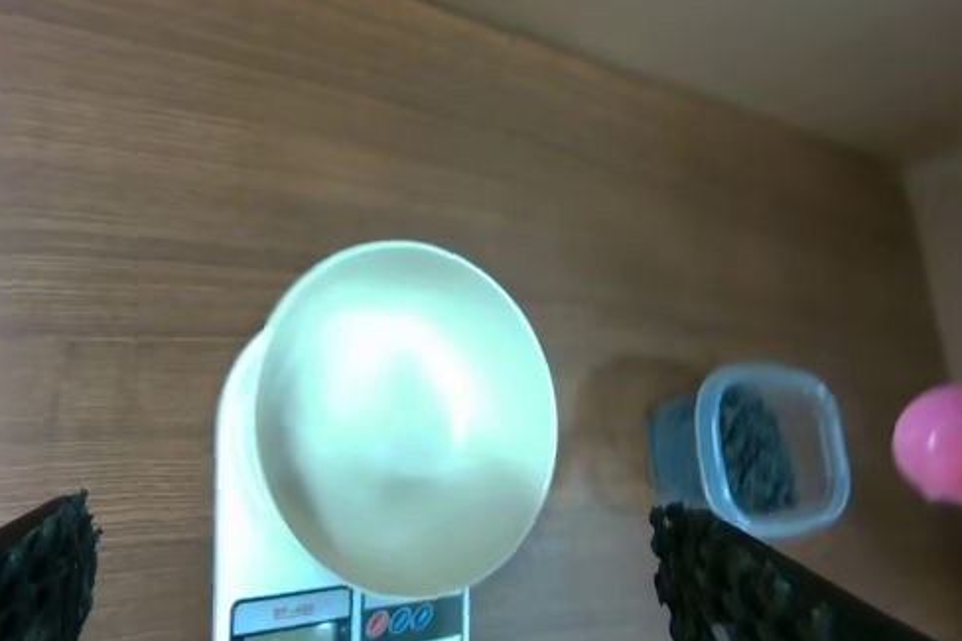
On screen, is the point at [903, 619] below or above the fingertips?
Below
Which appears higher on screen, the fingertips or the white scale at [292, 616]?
The fingertips
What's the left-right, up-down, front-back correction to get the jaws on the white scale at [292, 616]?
5.2 centimeters to the left, 22.0 centimeters down, 15.9 centimeters forward
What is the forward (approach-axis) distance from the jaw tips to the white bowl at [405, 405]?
Approximately 24.2 centimeters
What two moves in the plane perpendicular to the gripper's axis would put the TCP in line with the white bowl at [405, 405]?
0.8 centimeters to the right, 14.3 centimeters down
